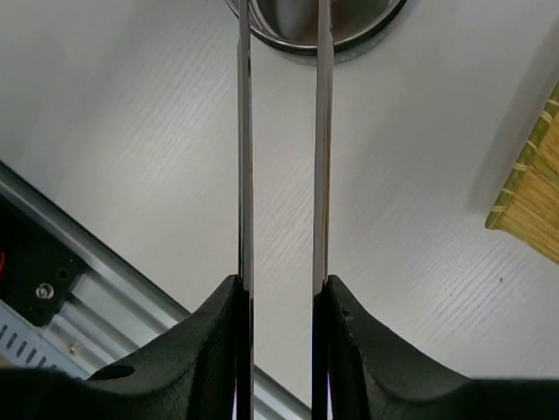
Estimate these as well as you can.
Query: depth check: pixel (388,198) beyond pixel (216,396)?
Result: Yes.
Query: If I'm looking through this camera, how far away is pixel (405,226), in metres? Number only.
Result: 0.317
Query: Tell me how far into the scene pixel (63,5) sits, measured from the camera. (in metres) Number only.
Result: 0.343
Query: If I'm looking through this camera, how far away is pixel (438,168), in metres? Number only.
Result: 0.308
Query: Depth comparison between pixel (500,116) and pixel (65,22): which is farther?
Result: pixel (65,22)
